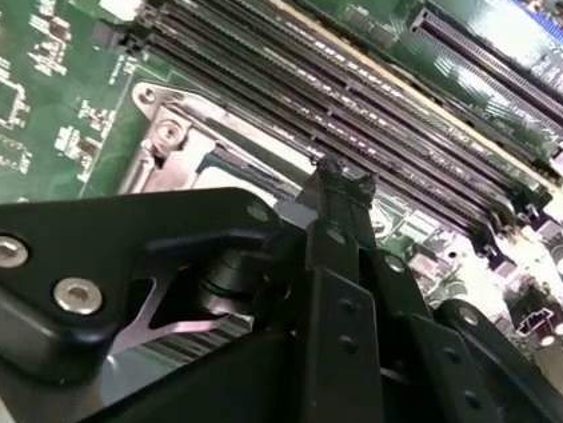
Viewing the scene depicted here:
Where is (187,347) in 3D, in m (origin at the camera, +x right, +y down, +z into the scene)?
(-0.042, 0.061, 0.237)

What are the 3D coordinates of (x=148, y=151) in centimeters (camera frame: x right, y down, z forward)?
(-4.5, -2.0, 18.2)

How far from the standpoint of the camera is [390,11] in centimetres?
15.7

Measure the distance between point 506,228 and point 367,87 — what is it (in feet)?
0.220

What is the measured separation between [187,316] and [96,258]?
3.0cm

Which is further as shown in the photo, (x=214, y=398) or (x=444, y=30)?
(x=444, y=30)

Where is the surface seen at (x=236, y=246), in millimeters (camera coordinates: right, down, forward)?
(-9, 7, 106)

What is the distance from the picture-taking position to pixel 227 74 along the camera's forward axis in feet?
0.551

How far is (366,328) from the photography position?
3.42 inches

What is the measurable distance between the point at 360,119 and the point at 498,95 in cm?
4.3

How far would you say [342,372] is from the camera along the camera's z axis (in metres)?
0.074

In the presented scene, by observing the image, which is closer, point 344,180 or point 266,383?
point 266,383

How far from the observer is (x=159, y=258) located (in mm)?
92

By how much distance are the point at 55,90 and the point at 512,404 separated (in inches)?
6.47

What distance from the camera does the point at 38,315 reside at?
0.219 ft

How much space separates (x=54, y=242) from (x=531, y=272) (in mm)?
182

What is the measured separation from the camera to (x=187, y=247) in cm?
9.6

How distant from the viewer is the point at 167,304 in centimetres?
10.4

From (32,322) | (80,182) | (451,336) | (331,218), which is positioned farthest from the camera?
(80,182)

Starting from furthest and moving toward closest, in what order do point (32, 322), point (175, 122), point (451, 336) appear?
1. point (175, 122)
2. point (451, 336)
3. point (32, 322)

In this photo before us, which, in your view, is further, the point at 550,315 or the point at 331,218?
the point at 550,315

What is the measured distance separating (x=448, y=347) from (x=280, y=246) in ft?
0.133

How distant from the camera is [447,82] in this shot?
0.548 ft
